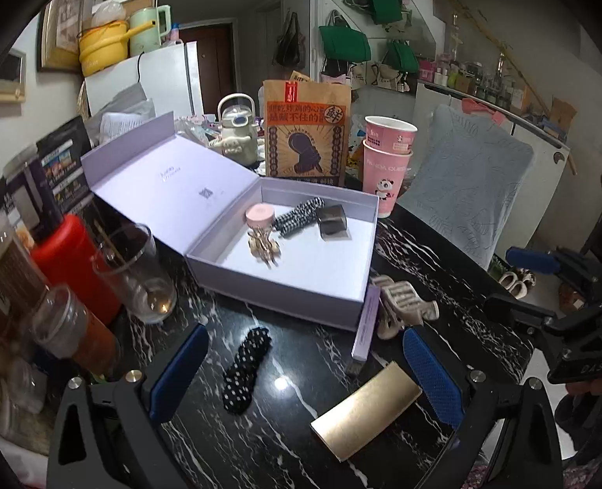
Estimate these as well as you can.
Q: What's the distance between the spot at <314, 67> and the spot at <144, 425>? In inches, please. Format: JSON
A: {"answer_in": 87.2}
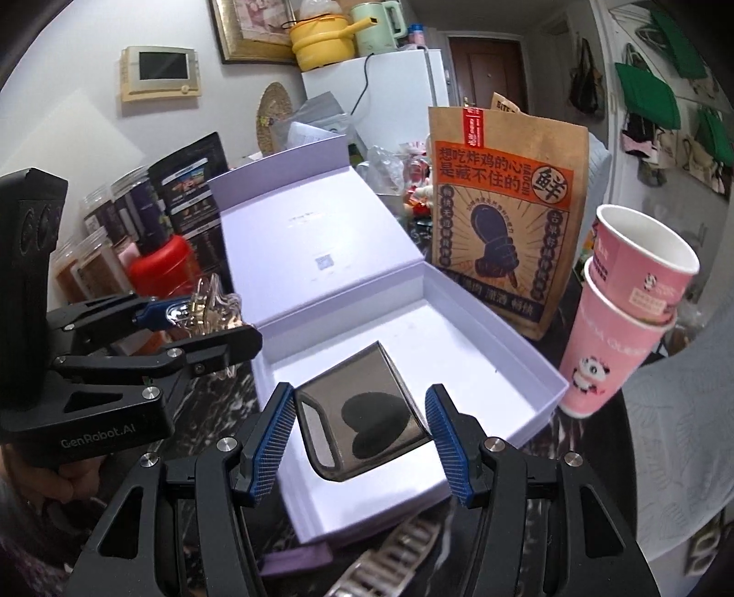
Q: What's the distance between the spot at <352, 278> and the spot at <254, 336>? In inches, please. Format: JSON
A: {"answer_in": 7.7}
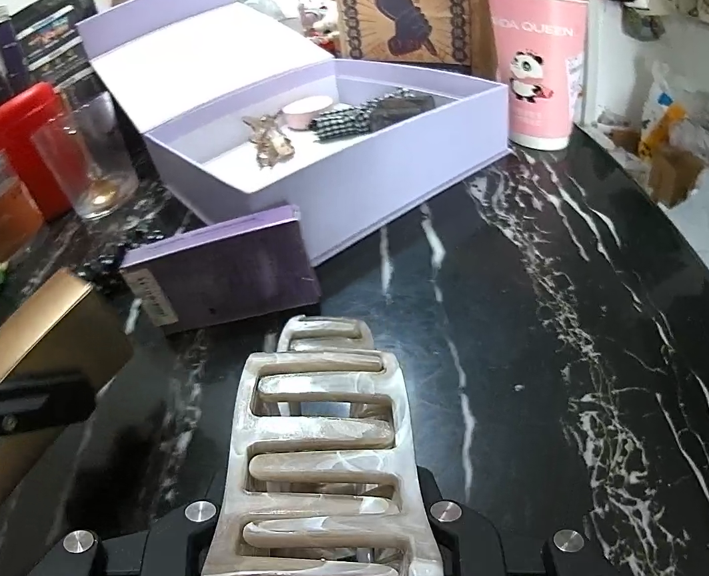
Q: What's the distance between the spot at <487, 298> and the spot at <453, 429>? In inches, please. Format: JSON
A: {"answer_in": 3.0}
